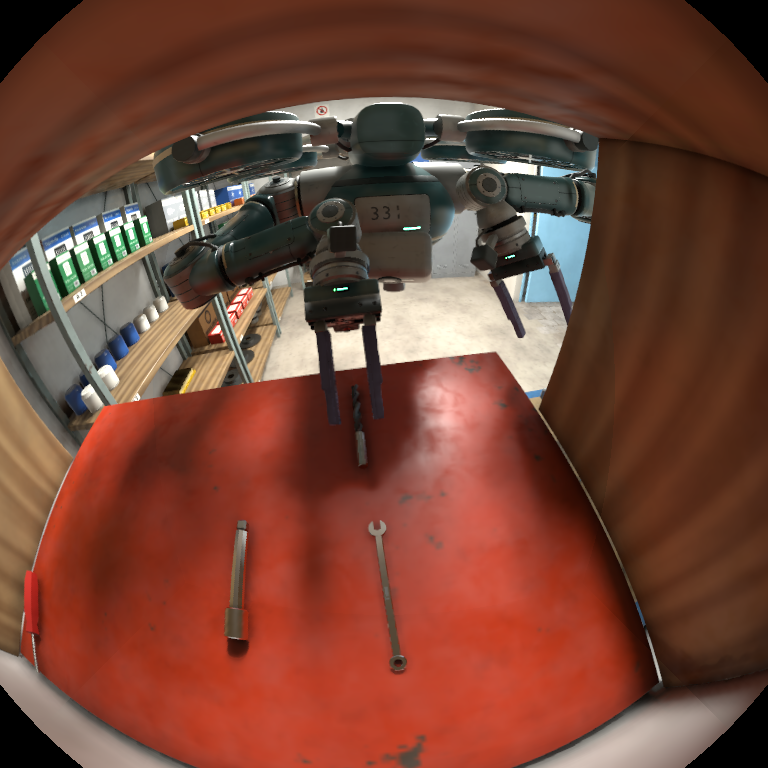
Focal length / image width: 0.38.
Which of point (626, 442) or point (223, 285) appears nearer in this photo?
point (626, 442)

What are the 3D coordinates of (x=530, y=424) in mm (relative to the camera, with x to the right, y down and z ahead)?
(192, 53, 350)

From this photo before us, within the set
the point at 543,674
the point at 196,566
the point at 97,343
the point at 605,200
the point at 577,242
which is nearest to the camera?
the point at 543,674

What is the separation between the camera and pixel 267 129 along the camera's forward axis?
0.228m

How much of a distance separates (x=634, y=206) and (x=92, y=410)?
1.298m

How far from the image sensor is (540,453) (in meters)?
0.315

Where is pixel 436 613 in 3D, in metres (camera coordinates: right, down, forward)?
(0.045, 0.197, 0.196)

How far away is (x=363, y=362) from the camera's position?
2260mm

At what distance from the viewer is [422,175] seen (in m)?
0.416

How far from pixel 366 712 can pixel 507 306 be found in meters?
0.524

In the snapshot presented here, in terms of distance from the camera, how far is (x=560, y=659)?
0.139 meters

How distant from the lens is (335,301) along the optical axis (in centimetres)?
29.6

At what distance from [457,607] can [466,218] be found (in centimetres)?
374.3

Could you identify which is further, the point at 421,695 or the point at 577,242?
the point at 577,242

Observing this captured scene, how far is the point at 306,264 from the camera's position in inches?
143.49

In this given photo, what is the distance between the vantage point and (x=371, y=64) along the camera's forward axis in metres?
0.078

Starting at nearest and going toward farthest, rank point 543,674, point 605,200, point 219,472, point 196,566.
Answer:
point 543,674, point 605,200, point 196,566, point 219,472

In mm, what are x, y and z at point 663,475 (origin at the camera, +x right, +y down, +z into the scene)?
(232, 76, 156)

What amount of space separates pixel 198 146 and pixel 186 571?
1.510ft

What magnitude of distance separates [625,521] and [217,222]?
9.568ft

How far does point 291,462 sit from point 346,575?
151 mm

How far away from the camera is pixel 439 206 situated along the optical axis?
1.423 feet

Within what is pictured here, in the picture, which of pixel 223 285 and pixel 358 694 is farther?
pixel 223 285
